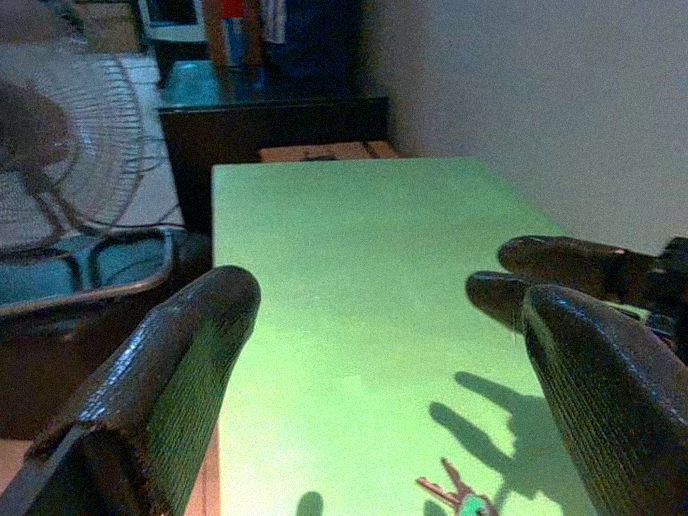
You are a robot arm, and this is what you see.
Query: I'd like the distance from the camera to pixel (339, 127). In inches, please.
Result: 39.6 inches
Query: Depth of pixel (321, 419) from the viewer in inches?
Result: 13.1 inches
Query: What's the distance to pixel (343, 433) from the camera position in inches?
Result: 12.8 inches
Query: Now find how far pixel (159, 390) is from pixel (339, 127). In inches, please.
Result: 39.2 inches
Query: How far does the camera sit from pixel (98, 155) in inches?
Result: 28.5 inches
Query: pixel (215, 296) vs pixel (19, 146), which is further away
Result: pixel (19, 146)
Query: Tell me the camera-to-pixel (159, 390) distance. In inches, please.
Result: 2.5 inches
